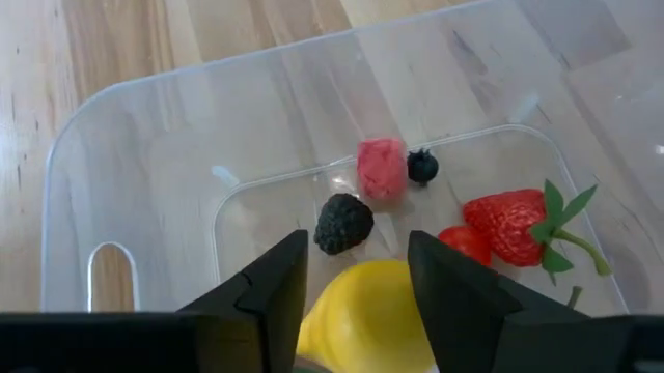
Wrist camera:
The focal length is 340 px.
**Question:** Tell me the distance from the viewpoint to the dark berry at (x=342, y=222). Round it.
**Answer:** Around 13 cm

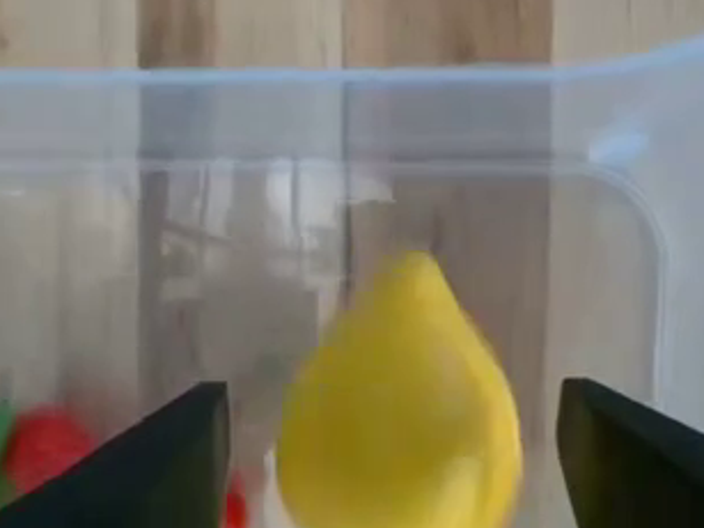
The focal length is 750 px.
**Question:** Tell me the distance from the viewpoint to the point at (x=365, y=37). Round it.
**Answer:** Around 16 cm

